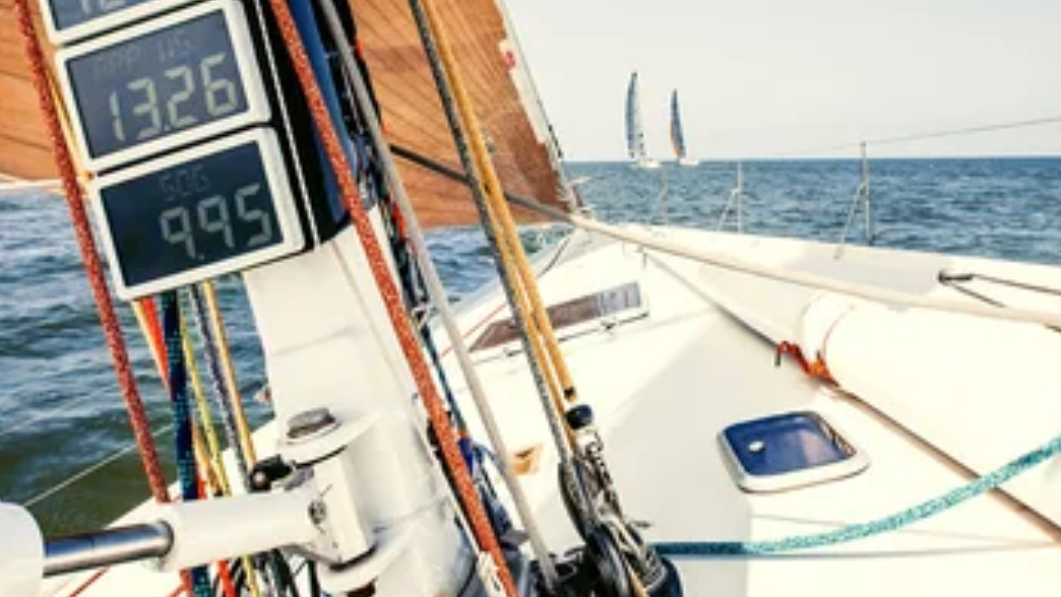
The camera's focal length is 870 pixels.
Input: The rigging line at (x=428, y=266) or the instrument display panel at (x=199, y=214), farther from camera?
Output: The rigging line.
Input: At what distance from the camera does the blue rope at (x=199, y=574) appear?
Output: About 91 cm.
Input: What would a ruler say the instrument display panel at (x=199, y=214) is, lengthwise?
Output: About 18 cm.
